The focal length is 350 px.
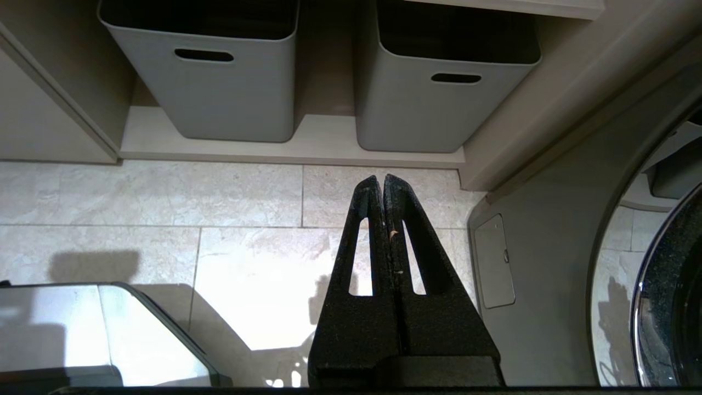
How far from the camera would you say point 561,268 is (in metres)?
0.49

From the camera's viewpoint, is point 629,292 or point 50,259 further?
point 50,259

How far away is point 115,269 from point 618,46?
856 mm

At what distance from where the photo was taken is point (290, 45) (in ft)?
1.65

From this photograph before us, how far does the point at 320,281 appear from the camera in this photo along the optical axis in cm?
71.4

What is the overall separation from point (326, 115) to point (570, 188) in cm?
50.7

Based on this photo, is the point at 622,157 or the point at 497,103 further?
the point at 497,103

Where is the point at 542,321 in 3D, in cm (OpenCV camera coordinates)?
(28.3, 18.3, 52.8)

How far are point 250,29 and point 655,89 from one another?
27.99 inches

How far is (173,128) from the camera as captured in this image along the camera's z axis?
2.437ft

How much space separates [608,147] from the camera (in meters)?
0.45

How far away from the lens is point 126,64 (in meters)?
0.73

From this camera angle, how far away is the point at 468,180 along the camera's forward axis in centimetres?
80.4

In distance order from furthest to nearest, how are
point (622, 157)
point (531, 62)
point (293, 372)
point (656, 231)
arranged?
point (293, 372), point (531, 62), point (622, 157), point (656, 231)

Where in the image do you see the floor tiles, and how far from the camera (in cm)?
(264, 275), 69.9 cm

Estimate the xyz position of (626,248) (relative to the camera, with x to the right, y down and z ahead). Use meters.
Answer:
(0.300, 0.055, 0.388)

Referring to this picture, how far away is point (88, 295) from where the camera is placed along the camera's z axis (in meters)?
0.41

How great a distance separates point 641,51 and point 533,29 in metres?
0.18
